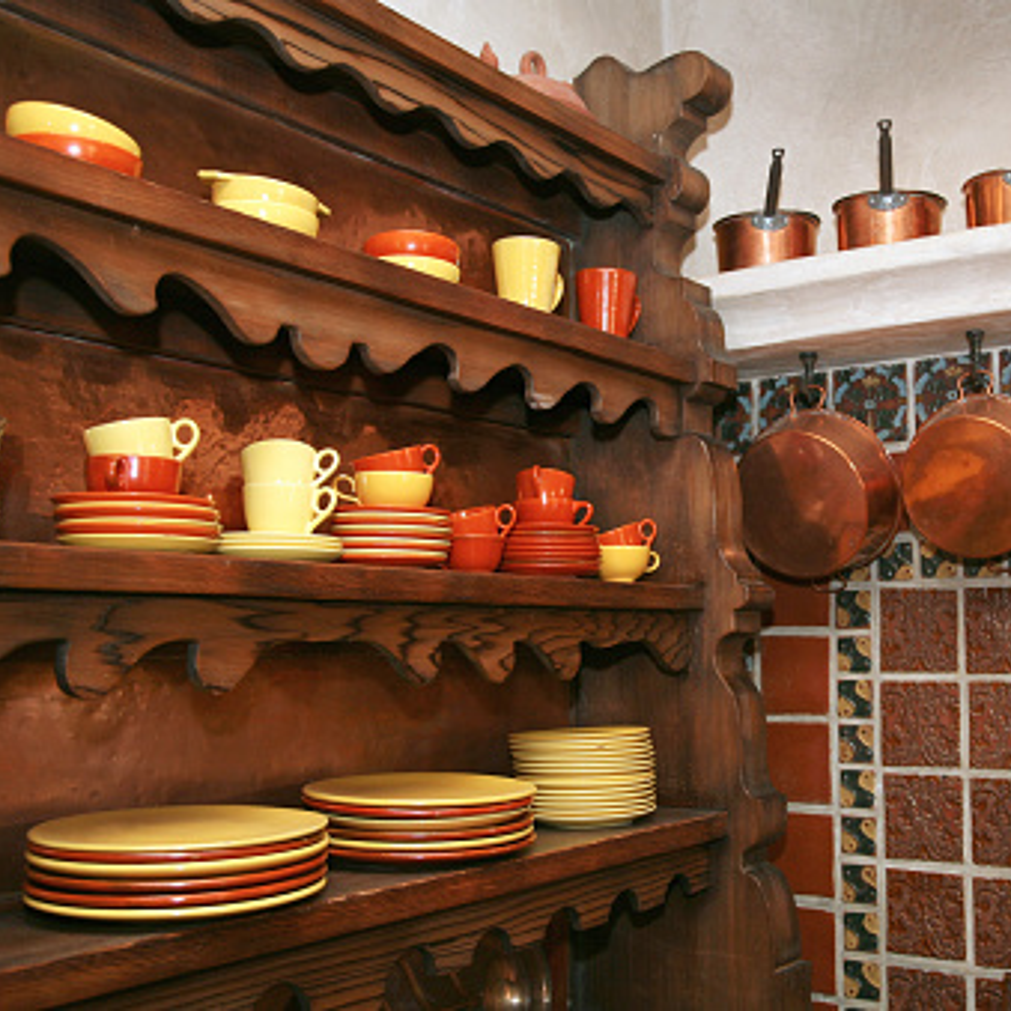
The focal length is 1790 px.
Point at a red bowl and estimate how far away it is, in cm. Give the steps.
Position in the image: (90, 153)
Endpoints: (19, 135), (141, 165)
Span in the image = sqrt((141 - 19)^2 + (165 - 135)^2) = 126 px
Actual span ≈ 11.9 cm
Depth = focal length * actual span / span in the image = 1790 * 11.9 / 126 = 169.1 cm
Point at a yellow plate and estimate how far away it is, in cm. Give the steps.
Position in the image: (183, 911)
Endpoints: (25, 902), (326, 884)
Span in the image = sqrt((326 - 25)^2 + (902 - 884)^2) = 302 px
Actual span ≈ 27.8 cm
Depth = focal length * actual span / span in the image = 1790 * 27.8 / 302 = 164.8 cm
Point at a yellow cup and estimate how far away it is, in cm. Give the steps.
Position in the image: (144, 436)
Endpoints: (87, 439), (198, 436)
Span in the image = sqrt((198 - 87)^2 + (439 - 436)^2) = 111 px
Actual span ≈ 10.6 cm
Depth = focal length * actual span / span in the image = 1790 * 10.6 / 111 = 170.9 cm
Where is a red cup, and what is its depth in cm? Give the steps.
Position in the image: (132, 475)
Endpoints: (87, 472), (177, 475)
Span in the image = sqrt((177 - 87)^2 + (475 - 472)^2) = 90 px
Actual span ≈ 8.5 cm
Depth = focal length * actual span / span in the image = 1790 * 8.5 / 90 = 169.1 cm
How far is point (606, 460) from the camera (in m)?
2.503
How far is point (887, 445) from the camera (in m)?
2.669
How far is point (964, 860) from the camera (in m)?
2.540
